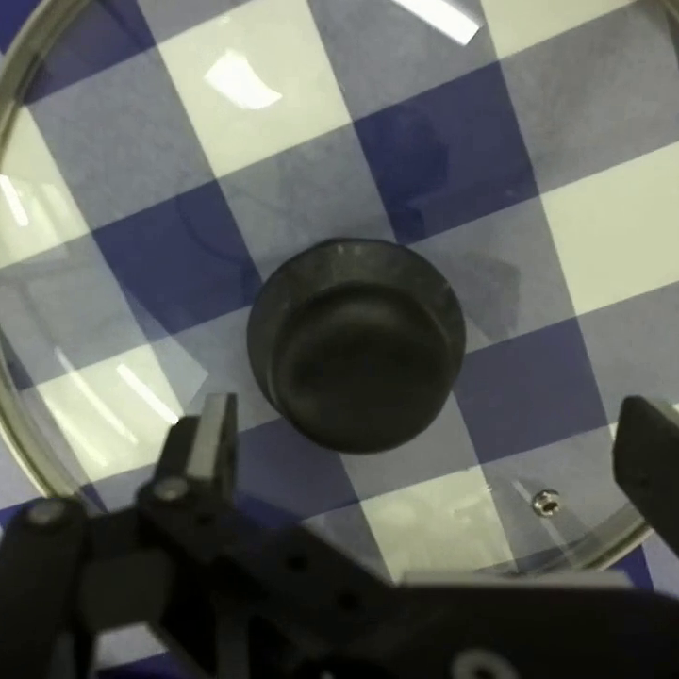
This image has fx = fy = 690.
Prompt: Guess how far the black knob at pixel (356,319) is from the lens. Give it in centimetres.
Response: 16.0

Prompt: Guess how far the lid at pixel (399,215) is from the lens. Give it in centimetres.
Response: 20.4

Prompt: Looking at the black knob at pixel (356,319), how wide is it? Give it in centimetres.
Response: 5.5

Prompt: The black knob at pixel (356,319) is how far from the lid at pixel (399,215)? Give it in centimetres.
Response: 5.7

